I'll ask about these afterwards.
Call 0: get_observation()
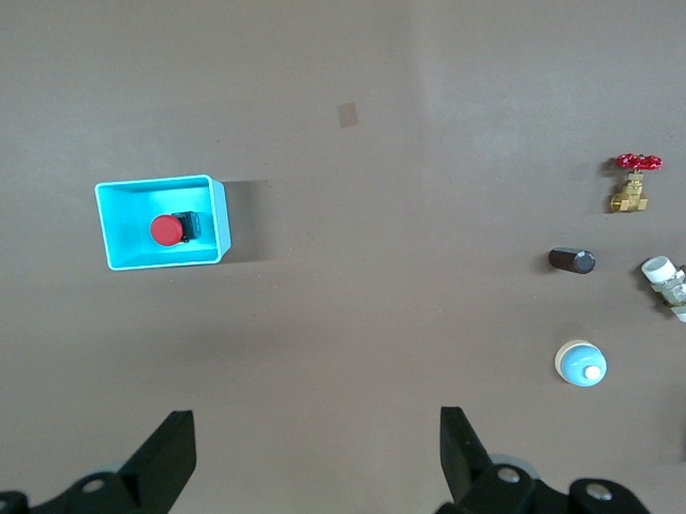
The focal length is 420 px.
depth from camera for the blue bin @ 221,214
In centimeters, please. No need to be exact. about 53 centimeters
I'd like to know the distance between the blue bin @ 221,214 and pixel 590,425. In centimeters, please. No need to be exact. about 61 centimeters
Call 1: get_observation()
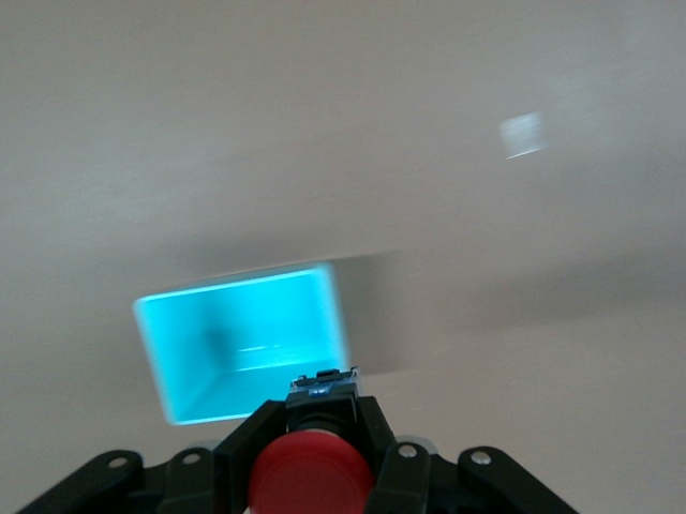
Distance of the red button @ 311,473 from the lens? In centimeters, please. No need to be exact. about 12 centimeters
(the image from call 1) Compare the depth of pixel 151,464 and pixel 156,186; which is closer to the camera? pixel 151,464
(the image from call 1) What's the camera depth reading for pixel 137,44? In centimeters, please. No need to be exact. about 34 centimeters
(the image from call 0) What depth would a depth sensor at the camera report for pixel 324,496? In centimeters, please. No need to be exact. about 65 centimeters
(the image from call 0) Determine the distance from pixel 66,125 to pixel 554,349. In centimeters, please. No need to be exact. about 75 centimeters
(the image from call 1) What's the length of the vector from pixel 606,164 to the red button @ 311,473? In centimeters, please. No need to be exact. about 33 centimeters
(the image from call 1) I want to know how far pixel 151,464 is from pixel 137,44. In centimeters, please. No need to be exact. about 35 centimeters
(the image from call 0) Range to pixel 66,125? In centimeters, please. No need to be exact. about 55 centimeters
